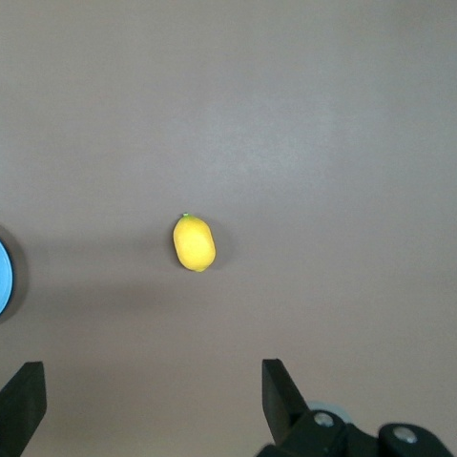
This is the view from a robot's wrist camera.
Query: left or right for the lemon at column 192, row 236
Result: right
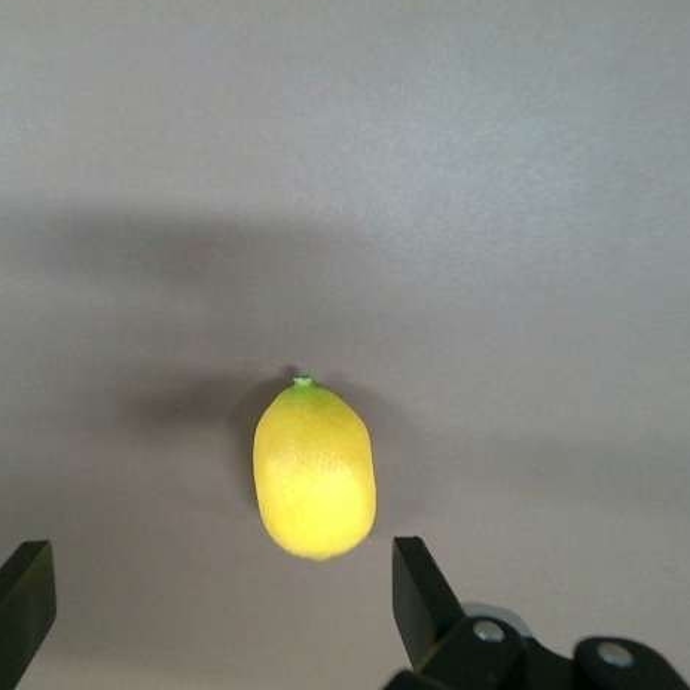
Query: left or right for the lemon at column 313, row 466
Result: right
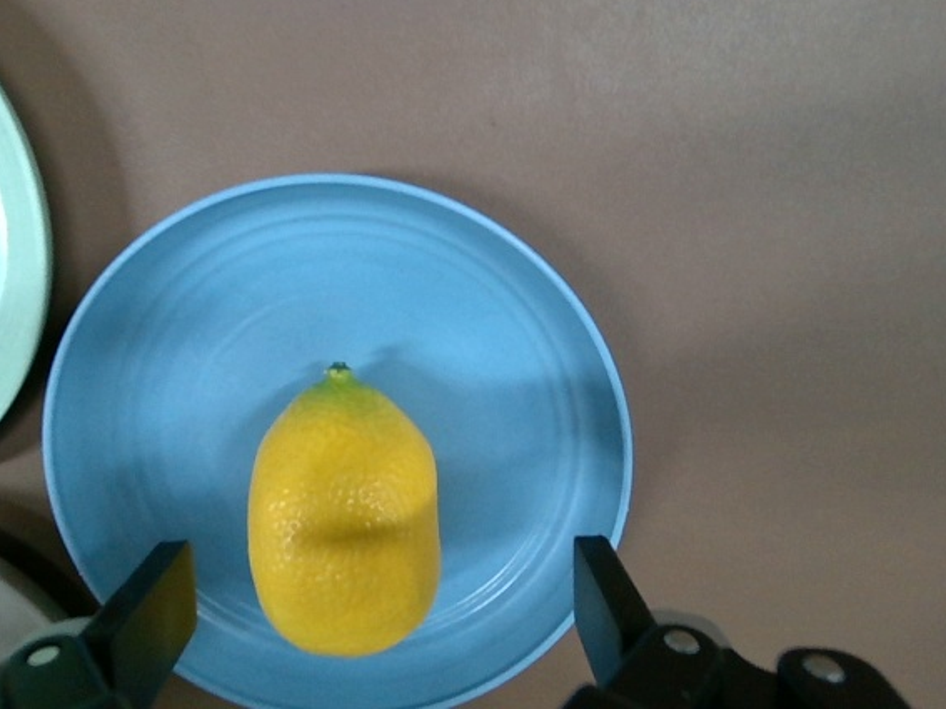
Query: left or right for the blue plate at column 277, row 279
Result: left
